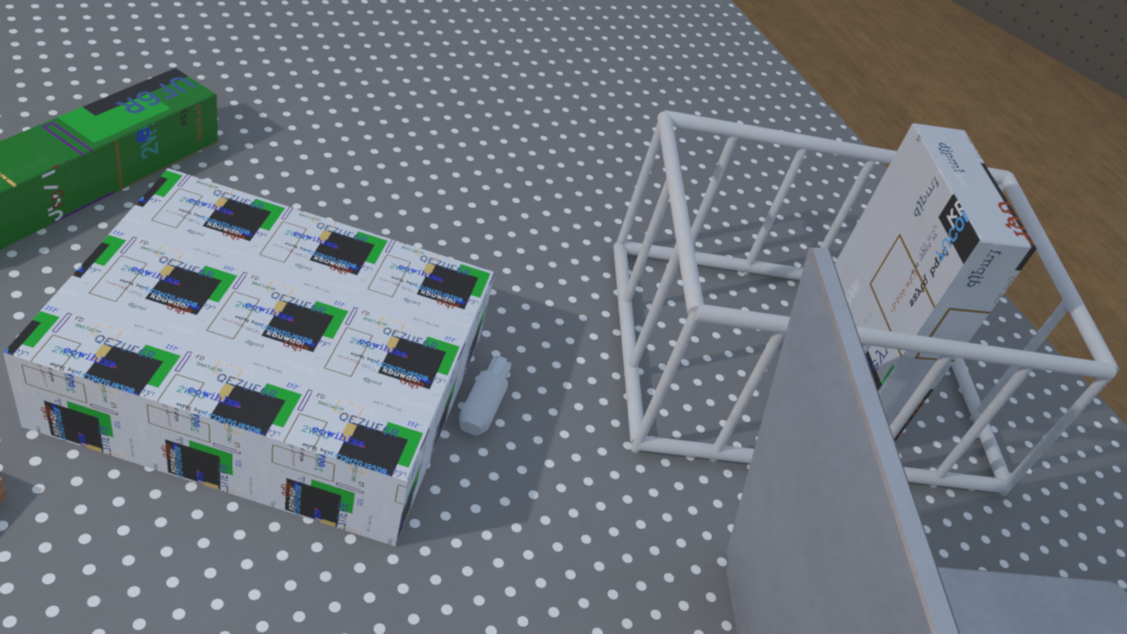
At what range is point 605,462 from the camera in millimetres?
585

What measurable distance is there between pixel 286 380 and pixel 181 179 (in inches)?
6.36

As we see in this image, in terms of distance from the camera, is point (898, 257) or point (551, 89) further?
point (551, 89)

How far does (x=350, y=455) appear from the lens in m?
0.479

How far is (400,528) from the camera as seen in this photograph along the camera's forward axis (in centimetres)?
51.3

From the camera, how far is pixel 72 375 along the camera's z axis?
478mm

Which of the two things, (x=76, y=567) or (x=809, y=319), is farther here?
(x=76, y=567)

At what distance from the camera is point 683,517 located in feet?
1.868

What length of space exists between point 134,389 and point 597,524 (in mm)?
246

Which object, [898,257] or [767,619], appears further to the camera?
[898,257]

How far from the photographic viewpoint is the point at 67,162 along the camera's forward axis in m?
0.602

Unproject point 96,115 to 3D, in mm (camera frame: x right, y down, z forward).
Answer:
(-292, -126, 636)

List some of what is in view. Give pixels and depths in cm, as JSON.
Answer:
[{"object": "plug", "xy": [485, 397], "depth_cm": 58.1}]

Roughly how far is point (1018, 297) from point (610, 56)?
5.648ft

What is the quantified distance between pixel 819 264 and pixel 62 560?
0.368 meters

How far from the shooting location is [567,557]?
1.754ft

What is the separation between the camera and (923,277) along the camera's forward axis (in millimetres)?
560

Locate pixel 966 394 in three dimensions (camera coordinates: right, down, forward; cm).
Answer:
(27.1, 5.2, 68.3)
